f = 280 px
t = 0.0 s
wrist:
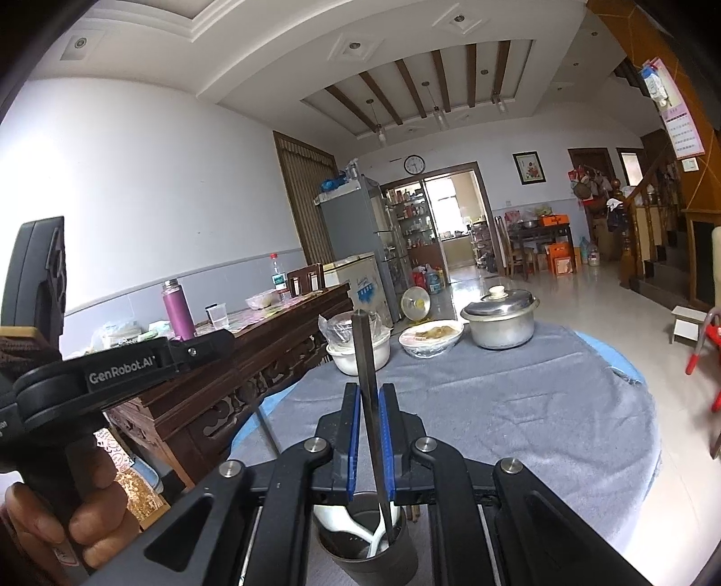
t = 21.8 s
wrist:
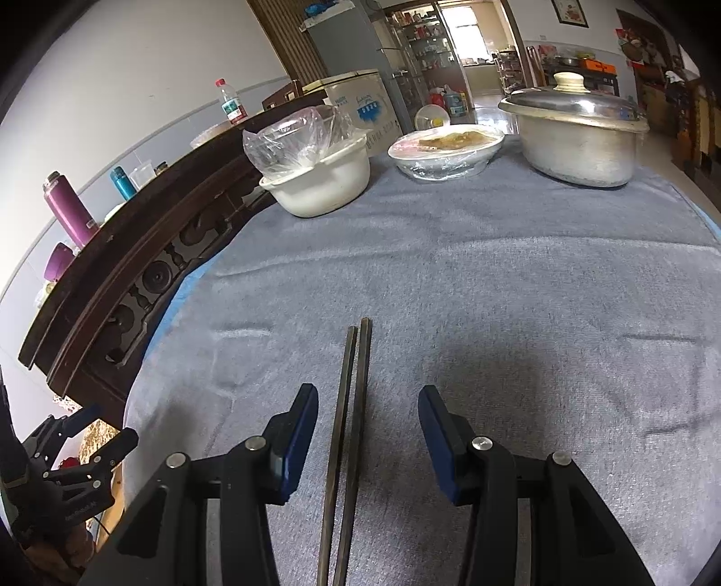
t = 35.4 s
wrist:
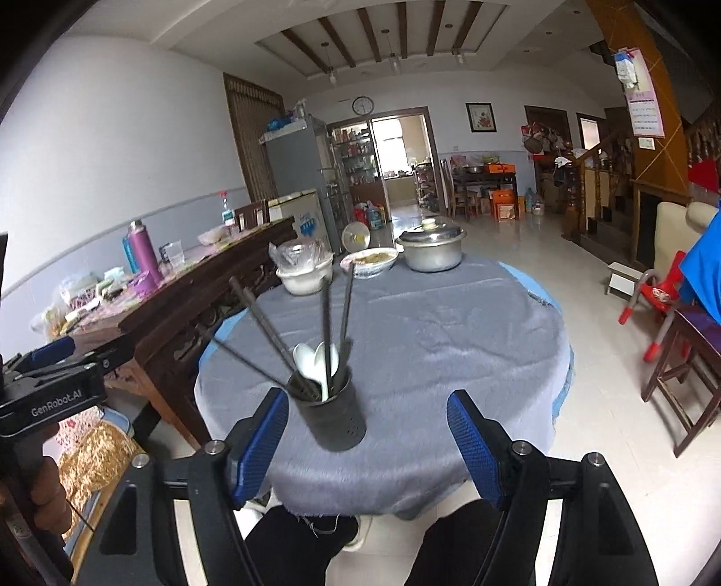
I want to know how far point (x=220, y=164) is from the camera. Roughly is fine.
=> 2.0m
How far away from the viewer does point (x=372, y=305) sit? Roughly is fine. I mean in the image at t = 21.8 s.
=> 0.2m
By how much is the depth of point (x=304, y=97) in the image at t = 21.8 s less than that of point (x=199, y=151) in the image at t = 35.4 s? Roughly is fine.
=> 1.1m
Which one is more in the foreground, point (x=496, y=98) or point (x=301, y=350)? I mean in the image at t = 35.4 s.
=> point (x=301, y=350)
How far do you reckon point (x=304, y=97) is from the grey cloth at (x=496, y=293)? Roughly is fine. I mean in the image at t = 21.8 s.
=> 0.8m
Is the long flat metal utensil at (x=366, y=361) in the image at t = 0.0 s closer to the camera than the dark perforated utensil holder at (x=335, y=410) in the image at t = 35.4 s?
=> yes
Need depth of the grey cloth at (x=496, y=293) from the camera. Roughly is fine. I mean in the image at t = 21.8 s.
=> 0.2m
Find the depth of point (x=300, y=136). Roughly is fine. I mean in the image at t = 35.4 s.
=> 2.7m
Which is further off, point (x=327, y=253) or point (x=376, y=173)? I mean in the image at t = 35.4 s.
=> point (x=376, y=173)
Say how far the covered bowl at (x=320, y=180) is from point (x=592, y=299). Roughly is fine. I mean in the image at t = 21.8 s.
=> 0.3m
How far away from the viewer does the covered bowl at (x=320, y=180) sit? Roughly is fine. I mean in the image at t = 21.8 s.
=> 0.3m
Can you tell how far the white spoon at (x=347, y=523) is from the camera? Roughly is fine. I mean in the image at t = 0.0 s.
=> 0.2m
